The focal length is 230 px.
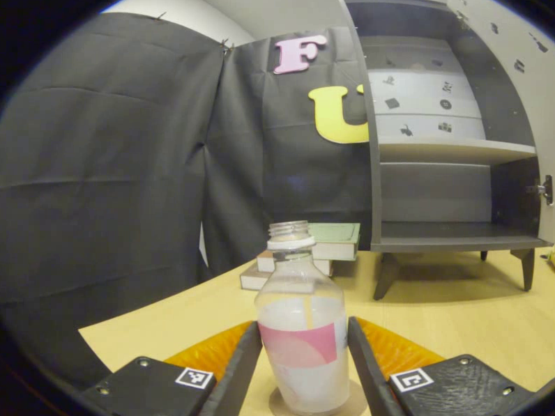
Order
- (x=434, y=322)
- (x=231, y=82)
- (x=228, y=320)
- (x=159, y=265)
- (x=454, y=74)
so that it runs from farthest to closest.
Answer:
1. (x=231, y=82)
2. (x=159, y=265)
3. (x=454, y=74)
4. (x=228, y=320)
5. (x=434, y=322)

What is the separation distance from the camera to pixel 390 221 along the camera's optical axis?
1.946ft

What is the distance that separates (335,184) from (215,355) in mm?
824

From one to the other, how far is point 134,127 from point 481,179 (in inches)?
51.50

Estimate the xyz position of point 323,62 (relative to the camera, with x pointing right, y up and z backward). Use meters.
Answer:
(0.206, 0.853, -0.894)

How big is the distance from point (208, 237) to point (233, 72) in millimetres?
1089

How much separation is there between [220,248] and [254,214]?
0.955ft

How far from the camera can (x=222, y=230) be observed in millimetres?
1105

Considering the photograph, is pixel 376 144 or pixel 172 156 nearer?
pixel 376 144

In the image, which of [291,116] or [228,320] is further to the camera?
[291,116]

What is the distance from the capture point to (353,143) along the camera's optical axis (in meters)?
0.807

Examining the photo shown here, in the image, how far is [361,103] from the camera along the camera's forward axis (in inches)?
31.44

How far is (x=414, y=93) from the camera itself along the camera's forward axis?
55.7 cm

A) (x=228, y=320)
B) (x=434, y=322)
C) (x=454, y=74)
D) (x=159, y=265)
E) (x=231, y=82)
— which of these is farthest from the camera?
(x=231, y=82)

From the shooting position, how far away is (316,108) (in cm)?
88.0

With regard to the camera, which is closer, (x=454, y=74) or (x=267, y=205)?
(x=454, y=74)

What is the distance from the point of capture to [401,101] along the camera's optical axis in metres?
0.582

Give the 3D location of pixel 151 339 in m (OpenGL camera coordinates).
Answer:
(-0.240, -0.262, -0.288)

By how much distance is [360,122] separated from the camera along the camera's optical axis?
79.7cm

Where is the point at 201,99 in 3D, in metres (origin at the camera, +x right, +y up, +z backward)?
(-0.432, 0.669, -1.044)

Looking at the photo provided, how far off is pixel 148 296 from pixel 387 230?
0.966 m

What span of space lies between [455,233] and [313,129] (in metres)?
0.717

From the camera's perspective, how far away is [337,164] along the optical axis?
33.02 inches
